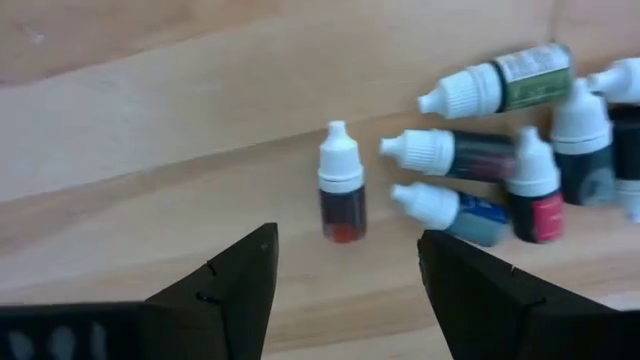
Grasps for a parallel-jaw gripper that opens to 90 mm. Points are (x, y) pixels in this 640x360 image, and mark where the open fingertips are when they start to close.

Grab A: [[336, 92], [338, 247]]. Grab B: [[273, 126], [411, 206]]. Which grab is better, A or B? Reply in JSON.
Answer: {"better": "A", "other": "blocked"}

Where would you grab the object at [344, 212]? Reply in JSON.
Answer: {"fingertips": [[333, 255], [345, 78]]}

